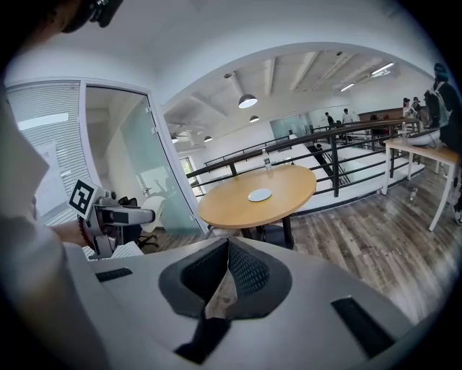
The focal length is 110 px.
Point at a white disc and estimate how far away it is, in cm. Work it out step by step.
Position in the image: (258, 194)
Endpoints: (248, 195), (271, 195)
Size in the image = 271 − 248 = 23 px
Actual size ≈ 14.8 cm
Distance from the camera = focal length × actual size ÷ size in the image = 110 × 14.8 ÷ 23 = 70.8 cm
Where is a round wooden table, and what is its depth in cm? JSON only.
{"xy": [281, 188], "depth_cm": 67.0}
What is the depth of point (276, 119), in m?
5.740
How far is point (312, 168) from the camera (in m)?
1.186
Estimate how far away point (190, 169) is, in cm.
679.4
